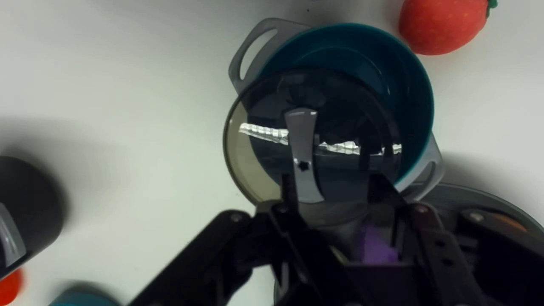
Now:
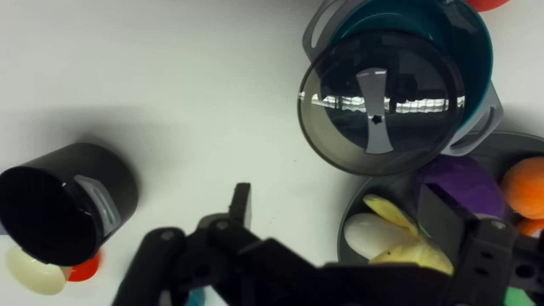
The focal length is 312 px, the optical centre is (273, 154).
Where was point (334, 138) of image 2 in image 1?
[262, 180]
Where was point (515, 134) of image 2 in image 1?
[465, 188]
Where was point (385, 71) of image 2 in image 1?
[315, 112]
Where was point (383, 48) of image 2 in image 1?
[314, 87]
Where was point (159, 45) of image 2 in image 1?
[95, 58]
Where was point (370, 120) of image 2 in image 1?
[297, 166]
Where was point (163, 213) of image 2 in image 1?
[94, 240]
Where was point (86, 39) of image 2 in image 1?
[17, 44]
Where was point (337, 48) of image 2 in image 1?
[264, 82]
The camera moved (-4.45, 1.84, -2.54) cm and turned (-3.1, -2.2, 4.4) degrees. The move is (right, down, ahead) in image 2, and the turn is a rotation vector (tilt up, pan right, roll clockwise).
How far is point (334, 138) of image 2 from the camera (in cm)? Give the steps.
Match in image 1: (262, 180)
Lens distortion: small
With the camera's turn undone = (262, 180) rotated by (3.1, 2.2, -4.4) degrees = (275, 163)
Shift in x = 275 - 334 = -59 px
Pixels from centre = 275 - 273 = 2 px
Depth = (focal length * move right - pixels from centre * move ahead) / shift = (312 * (-4.45) - 2 * (-2.54)) / (-59) = (-1388.4 - (-5.08)) / (-59) = -1383.32 / (-59) = 23.4 cm
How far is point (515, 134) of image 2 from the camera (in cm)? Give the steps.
Match in image 1: (465, 188)
Lens distortion: small
With the camera's turn undone = (465, 188) rotated by (3.1, 2.2, -4.4) degrees = (483, 156)
Shift in x = 483 - 515 = -32 px
Pixels from centre = 483 - 273 = 210 px
Depth = (focal length * move right - pixels from centre * move ahead) / shift = (312 * (-4.45) - 210 * (-2.54)) / (-32) = (-1388.4 - (-533.4)) / (-32) = -855 / (-32) = 26.7 cm
